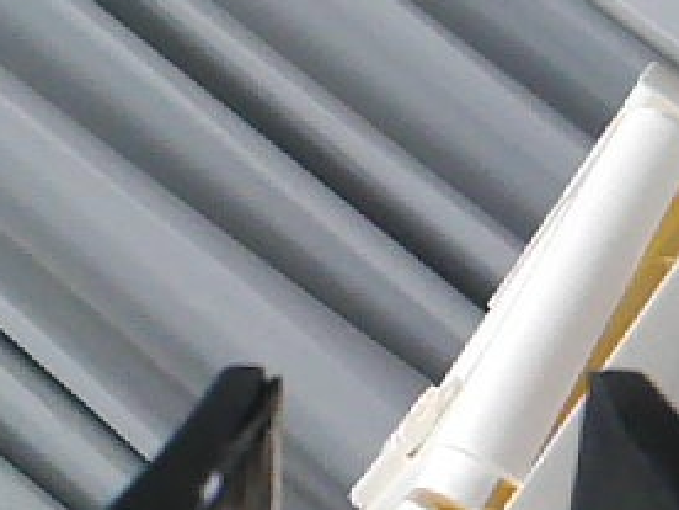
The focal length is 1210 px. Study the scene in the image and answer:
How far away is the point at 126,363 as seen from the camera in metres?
0.915

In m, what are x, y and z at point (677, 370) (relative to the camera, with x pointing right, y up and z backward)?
(0.100, -0.034, -0.360)

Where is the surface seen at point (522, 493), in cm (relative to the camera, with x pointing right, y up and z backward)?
(5.1, -6.5, -34.4)

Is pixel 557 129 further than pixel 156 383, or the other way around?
pixel 557 129

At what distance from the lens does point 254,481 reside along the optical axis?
0.112 m

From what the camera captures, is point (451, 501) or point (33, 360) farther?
point (33, 360)

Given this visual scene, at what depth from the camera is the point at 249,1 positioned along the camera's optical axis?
43.45 inches

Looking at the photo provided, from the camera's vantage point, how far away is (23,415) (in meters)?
0.883

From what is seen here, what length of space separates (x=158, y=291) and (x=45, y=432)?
13.1 centimetres

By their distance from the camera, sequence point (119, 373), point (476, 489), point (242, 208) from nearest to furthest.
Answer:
point (476, 489) → point (119, 373) → point (242, 208)

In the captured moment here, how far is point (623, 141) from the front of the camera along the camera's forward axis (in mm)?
395

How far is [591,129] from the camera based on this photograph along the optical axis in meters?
1.084

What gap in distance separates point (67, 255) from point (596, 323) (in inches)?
26.17

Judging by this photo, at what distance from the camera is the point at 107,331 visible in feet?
3.065

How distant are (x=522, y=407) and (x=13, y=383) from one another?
0.599 metres

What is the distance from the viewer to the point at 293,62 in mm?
1081

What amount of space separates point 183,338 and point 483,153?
0.310 m

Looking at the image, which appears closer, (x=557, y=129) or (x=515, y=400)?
(x=515, y=400)

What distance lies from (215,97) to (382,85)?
0.151 m

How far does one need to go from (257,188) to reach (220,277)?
9.5 centimetres

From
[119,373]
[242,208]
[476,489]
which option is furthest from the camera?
[242,208]

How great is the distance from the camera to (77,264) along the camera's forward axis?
962 millimetres

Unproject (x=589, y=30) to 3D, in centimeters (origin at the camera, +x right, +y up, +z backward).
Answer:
(23.1, 20.6, -109.5)
